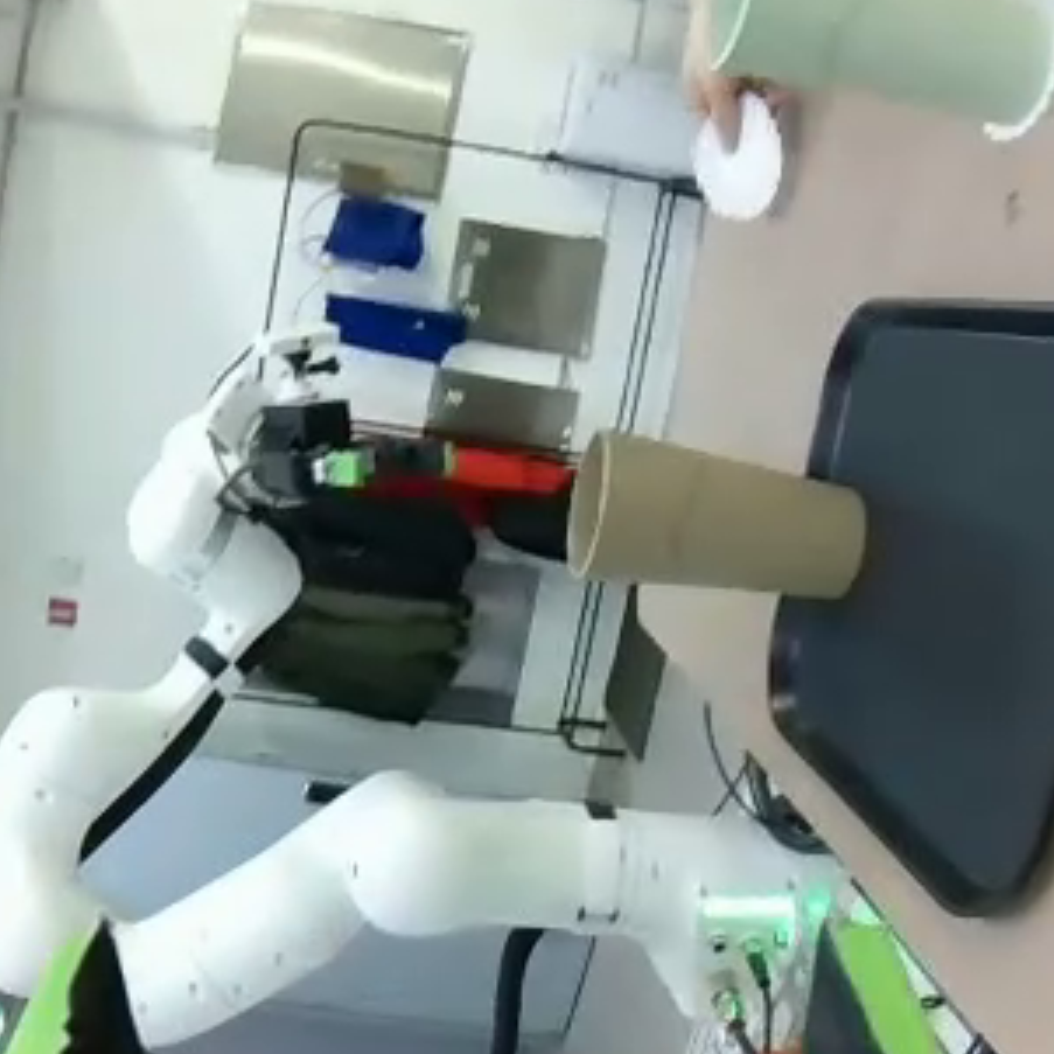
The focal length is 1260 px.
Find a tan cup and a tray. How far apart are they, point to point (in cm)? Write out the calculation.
Tan cup: at (660, 512), depth ≈ 66.4 cm
Tray: at (985, 425), depth ≈ 56.3 cm
Offset across the image ≈ 14.9 cm
Depth offset = 66.4 - 56.3 = 10.1 cm
Straight-line distance = sqrt(offset across the image^2 + depth offset^2) = sqrt(14.9^2 + 10.1^2) = 18.0 cm
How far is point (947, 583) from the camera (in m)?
0.58
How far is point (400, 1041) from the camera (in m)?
4.99
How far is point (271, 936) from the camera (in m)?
0.98
